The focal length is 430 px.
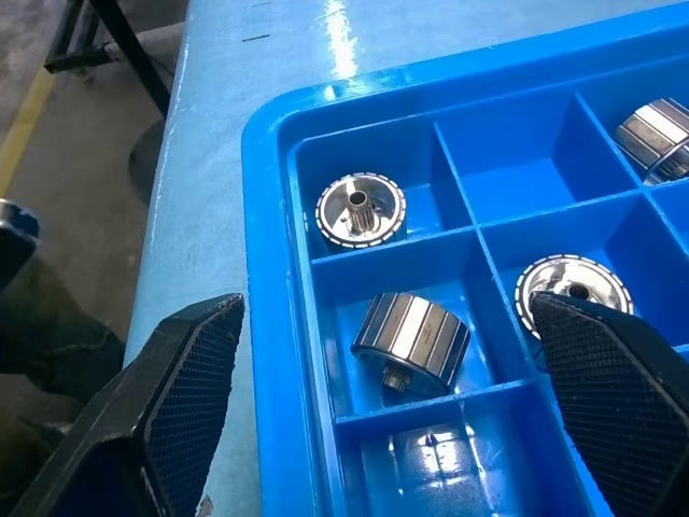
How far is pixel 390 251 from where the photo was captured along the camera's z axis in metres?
0.144

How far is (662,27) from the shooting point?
150mm

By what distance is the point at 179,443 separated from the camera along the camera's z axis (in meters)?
0.068

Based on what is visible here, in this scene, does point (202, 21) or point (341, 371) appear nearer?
point (341, 371)

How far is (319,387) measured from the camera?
0.111 m

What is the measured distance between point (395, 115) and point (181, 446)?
13.2 centimetres

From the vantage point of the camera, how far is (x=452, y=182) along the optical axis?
159 millimetres

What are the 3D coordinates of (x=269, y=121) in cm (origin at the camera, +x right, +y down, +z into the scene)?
(-2.5, -4.9, 15.3)

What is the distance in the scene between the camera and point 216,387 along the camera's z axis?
85mm

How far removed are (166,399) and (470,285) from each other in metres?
0.122

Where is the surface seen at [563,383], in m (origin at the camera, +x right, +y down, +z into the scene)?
(0.048, 0.027, 0.090)

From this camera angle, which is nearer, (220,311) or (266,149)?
(220,311)

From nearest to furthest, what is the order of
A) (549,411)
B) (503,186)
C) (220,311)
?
(220,311)
(549,411)
(503,186)

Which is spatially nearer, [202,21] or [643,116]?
[643,116]

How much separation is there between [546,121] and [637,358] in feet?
0.435

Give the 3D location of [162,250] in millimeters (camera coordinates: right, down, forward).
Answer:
(-83, -3, 200)

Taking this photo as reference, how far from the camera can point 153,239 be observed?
20.3cm

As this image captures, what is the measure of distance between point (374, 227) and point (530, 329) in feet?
0.211

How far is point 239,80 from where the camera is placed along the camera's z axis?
0.848ft

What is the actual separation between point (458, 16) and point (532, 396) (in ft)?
0.790

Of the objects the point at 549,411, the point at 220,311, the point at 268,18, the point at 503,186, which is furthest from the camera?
the point at 268,18

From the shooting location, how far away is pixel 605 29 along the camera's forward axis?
15.3 centimetres

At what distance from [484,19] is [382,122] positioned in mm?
158
